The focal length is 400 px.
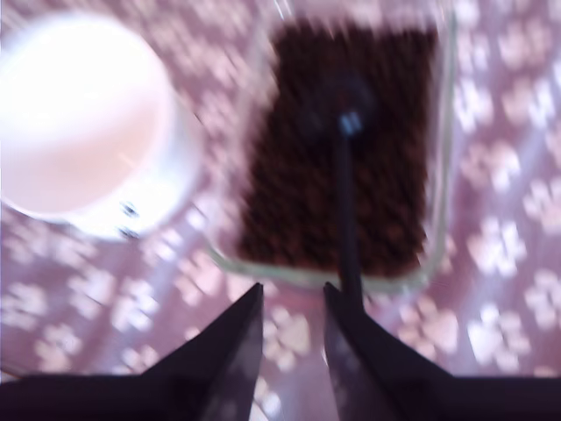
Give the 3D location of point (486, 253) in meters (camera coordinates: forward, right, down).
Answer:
(0.231, 0.115, 0.024)

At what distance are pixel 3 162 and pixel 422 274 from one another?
0.852ft

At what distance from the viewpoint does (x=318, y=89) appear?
0.23 m

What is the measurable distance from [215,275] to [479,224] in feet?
0.55

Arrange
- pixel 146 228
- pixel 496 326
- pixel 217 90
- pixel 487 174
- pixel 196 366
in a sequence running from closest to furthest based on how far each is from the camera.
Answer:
1. pixel 196 366
2. pixel 496 326
3. pixel 487 174
4. pixel 146 228
5. pixel 217 90

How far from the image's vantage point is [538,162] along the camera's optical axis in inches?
9.59

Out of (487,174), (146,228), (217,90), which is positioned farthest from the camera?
(217,90)

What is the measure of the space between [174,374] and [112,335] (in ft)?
0.68

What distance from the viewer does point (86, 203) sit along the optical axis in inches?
9.21

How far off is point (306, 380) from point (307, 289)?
0.05 m

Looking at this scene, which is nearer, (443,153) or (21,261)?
(443,153)

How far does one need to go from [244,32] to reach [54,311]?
259 millimetres

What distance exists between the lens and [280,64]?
0.26 m

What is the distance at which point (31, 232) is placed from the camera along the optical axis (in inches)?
11.80

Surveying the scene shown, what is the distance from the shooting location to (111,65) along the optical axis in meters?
0.25

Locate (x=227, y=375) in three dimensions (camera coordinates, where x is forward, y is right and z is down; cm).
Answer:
(8.5, -1.3, 3.5)

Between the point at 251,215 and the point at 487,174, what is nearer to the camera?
the point at 251,215

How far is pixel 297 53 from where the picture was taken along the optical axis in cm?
25.4

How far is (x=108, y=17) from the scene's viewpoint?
1.252 ft

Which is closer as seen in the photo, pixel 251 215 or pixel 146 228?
pixel 251 215

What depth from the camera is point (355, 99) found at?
217 mm

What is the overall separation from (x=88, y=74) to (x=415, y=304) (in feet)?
0.82

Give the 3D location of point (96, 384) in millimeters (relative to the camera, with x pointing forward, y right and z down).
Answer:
(56, -27, 24)
